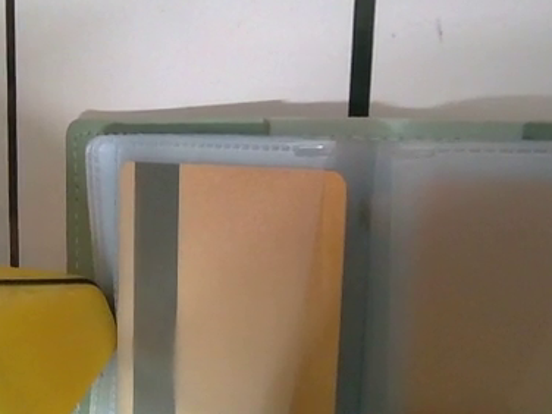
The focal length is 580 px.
<question>Can you tell how far the tan card seen at (244, 288) is from the camera? Reply in plain English.</question>
<answer>Roughly 107 mm from the viewpoint.</answer>
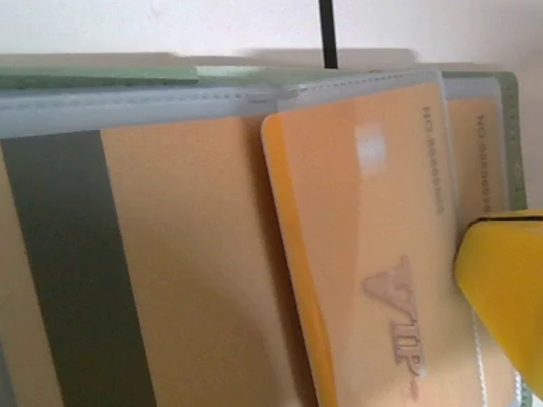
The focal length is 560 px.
<question>Can you tell how far the tan VIP card seen at (371, 252) is from the camera? Reply in plain English.</question>
<answer>Roughly 110 mm from the viewpoint.</answer>
